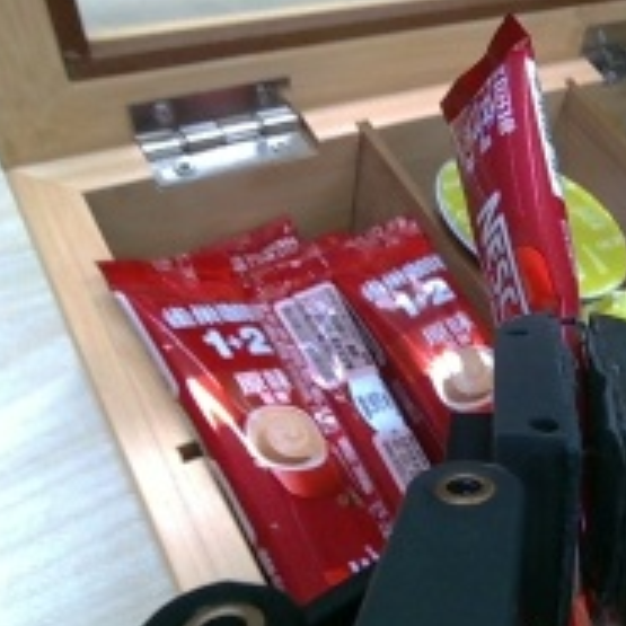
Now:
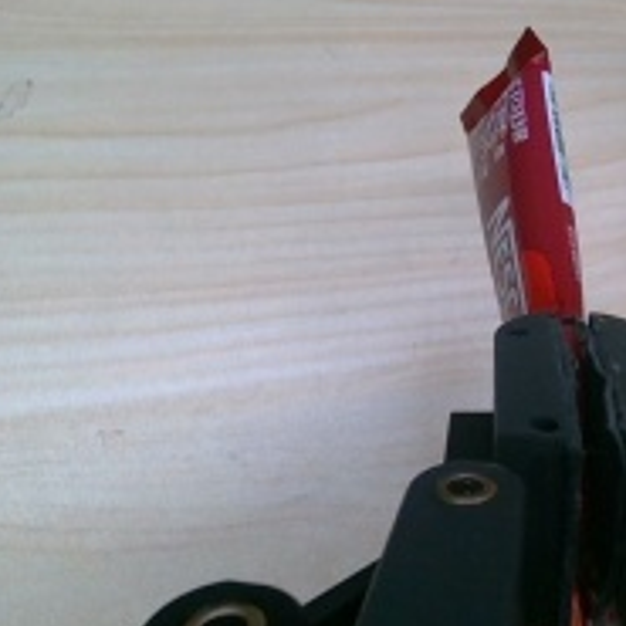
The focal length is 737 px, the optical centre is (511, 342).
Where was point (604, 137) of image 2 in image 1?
out of view
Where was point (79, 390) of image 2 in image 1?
out of view
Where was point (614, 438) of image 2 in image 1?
on the gripper
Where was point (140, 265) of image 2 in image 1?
out of view
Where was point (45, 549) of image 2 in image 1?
out of view
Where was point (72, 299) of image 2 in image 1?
out of view
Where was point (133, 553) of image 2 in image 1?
out of view
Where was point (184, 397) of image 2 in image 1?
out of view
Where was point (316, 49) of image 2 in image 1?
out of view
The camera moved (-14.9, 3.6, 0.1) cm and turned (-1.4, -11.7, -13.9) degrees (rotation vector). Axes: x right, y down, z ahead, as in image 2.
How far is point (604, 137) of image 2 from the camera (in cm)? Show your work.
Same point in image 1: out of view, so can't triangulate
Depth by eye ≈ 22.2 cm
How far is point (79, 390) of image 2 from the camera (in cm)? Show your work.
Same point in image 1: out of view, so can't triangulate
Depth by eye ≈ 15.1 cm
